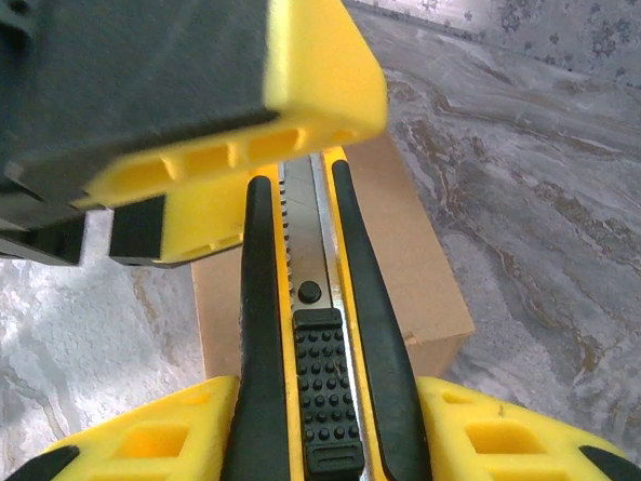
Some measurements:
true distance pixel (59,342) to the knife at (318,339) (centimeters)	39
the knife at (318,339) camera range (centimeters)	9
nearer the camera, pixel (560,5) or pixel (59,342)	pixel (59,342)
